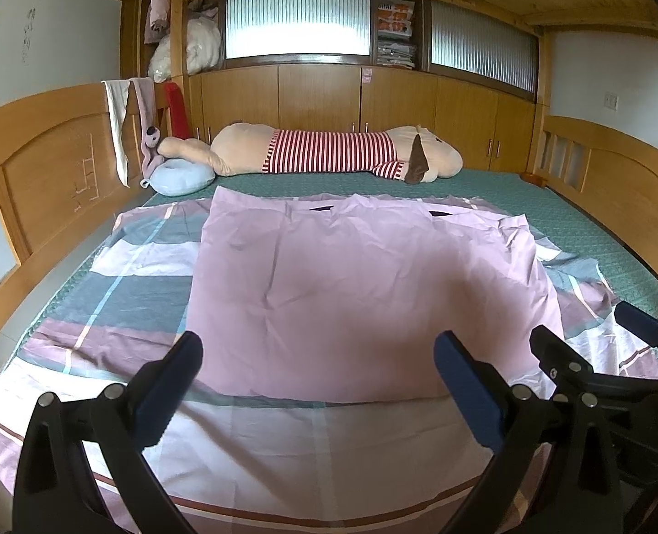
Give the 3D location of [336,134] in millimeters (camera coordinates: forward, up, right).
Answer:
(1080, 549, 35)

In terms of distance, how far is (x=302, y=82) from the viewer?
3.501ft

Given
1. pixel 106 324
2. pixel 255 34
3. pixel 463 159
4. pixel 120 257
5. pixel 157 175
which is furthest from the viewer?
pixel 463 159

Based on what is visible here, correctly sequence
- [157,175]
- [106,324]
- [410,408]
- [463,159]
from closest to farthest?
1. [410,408]
2. [106,324]
3. [157,175]
4. [463,159]

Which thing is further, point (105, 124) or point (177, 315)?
point (105, 124)

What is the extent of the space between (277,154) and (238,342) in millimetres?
897

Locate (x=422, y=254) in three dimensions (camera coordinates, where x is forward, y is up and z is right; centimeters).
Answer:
(34.9, 1.5, 12.1)

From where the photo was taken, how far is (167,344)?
14.24 inches

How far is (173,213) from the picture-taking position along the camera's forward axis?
732mm

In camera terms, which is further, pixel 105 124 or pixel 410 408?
pixel 105 124

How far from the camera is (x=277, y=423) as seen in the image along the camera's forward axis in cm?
28.4

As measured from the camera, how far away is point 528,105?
3.562 feet

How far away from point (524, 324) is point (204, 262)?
434 millimetres

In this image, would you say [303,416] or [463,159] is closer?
[303,416]

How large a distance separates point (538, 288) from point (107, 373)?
0.649m

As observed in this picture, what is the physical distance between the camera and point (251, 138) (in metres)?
0.986

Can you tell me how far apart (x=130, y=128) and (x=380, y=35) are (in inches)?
51.39

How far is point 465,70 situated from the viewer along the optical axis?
41.15 inches

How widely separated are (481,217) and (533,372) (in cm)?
28.0

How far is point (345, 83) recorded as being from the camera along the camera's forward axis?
1079 mm

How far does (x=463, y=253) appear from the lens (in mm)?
366

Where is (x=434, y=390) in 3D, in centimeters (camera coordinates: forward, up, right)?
(29.1, -14.6, 12.5)

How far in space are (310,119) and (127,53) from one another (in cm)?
111.0
